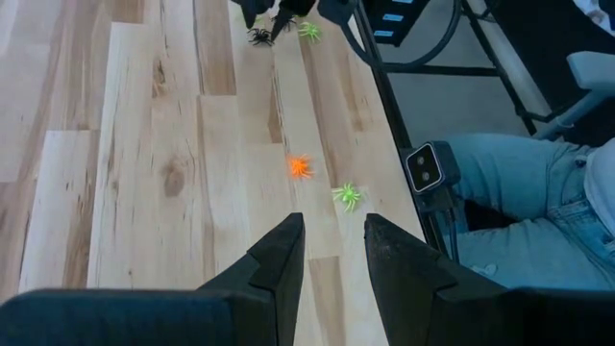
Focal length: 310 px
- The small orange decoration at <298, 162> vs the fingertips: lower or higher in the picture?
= higher
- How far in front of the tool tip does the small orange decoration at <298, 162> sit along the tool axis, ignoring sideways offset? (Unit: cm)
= 22.4
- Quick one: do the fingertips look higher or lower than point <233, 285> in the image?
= higher
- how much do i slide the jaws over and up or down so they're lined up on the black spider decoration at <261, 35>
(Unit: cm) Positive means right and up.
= -7.3, 8.9
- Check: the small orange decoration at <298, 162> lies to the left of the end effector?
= yes
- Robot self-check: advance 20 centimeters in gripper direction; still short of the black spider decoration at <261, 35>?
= yes
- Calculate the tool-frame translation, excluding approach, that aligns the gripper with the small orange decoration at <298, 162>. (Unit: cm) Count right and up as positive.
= -2.3, -4.6
